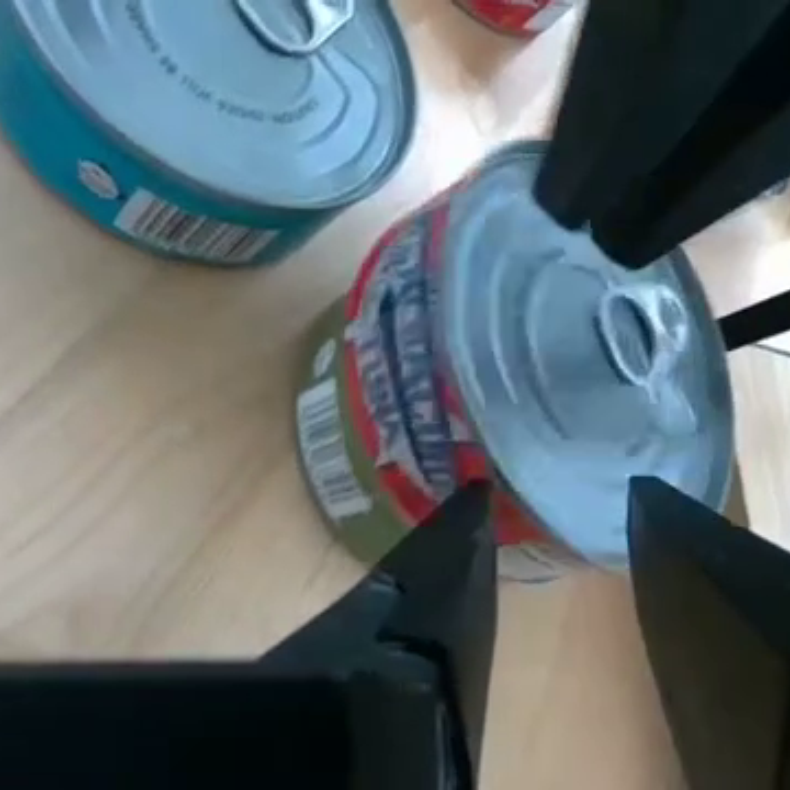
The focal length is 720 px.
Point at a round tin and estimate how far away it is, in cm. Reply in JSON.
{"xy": [516, 363], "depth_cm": 12.2}
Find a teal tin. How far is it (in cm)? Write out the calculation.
Pixel: (209, 117)
Opposite edges: (3, 132), (409, 132)
Size in pixels = 409 - 3 = 406 px
Real size ≈ 8.2 cm
Depth = focal length × real size / size in pixels = 720 × 8.2 / 406 = 14.5 cm
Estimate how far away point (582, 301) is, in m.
0.136
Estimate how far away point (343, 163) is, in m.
0.152
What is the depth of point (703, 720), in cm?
7.6
